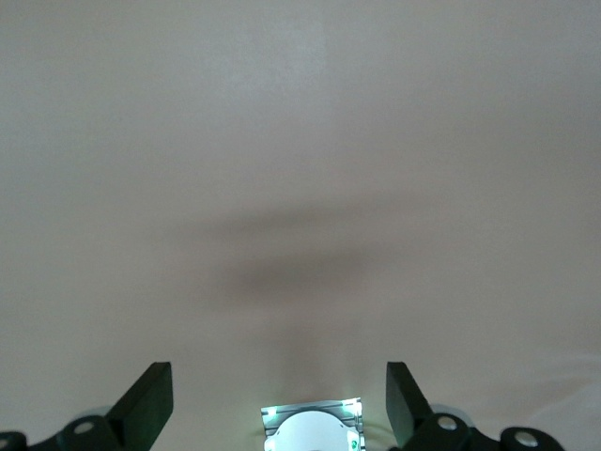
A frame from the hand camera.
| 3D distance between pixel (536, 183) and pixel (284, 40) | 0.46 meters |
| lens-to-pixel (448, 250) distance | 0.62 meters |
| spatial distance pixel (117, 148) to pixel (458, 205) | 0.55 meters |
